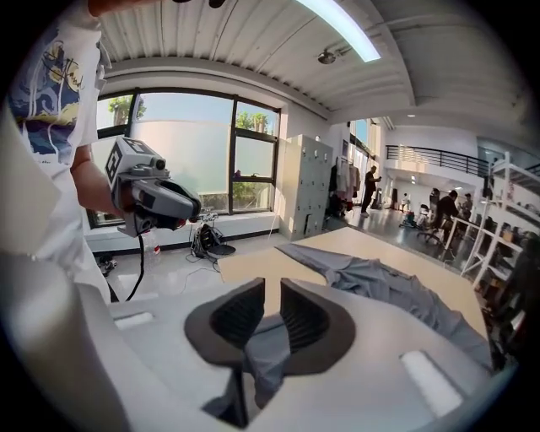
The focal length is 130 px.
Operator: So how far is the robe @ (380, 279) from the spot at (164, 290) (m)? Digits only.
Robot: 1.69
Operator: Can you measure the spot at (264, 114) to the spot at (266, 193) (m)? Digits only.
Robot: 1.62
Operator: I'd like to know the distance between the spot at (332, 201) and the spot at (294, 184). Give it in m. Digits only.
Robot: 1.60
Operator: Which is nearest the camera out of the robe @ (380, 279) and the spot at (280, 161)?
Robot: robe @ (380, 279)
Operator: How far off is the spot at (349, 165) from the spot at (280, 161) (m)? Digits only.
Robot: 1.98
